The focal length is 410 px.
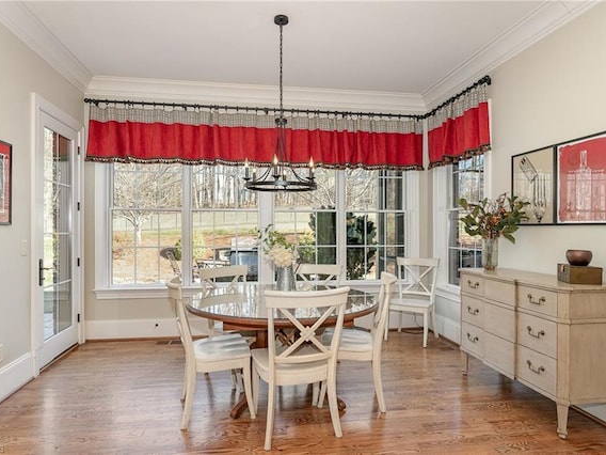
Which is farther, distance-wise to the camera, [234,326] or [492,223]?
[492,223]

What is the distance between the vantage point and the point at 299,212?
16.6 feet

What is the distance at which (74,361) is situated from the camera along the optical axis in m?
3.86

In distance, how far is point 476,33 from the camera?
11.3ft

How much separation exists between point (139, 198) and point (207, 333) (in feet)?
5.73

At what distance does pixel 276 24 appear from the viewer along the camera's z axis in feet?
10.6

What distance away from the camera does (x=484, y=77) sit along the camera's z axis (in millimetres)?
3871

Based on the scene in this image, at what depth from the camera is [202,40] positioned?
11.5 ft

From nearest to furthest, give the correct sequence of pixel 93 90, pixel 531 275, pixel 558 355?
pixel 558 355
pixel 531 275
pixel 93 90

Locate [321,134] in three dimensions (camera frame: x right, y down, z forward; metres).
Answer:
(0.22, -1.10, 4.87)

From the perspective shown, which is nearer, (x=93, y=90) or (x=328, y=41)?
(x=328, y=41)

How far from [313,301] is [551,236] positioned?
79.8 inches

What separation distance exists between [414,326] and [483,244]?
198 cm

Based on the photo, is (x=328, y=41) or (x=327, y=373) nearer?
(x=327, y=373)

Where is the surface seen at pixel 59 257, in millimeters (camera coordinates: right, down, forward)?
(-2372, 296, 3997)

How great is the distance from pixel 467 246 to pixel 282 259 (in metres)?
2.40

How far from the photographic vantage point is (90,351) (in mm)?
4155

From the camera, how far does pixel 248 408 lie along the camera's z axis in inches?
113

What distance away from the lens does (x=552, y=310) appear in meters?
2.50

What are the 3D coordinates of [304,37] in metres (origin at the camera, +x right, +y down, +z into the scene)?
(0.01, -1.60, 3.48)

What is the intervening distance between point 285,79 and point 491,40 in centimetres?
203

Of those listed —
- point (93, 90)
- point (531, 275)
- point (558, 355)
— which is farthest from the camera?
point (93, 90)

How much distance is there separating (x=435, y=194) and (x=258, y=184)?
281 cm
